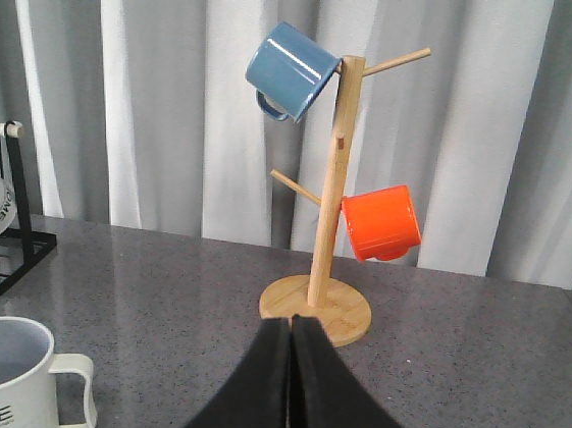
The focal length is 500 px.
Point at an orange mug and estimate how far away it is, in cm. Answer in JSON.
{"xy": [380, 219], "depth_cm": 50.2}
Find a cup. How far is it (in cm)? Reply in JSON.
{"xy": [290, 68], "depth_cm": 44.9}
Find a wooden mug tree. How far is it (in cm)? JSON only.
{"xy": [315, 295], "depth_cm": 57.4}
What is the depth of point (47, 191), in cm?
72.7
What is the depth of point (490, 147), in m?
0.62
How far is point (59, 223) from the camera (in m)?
0.72
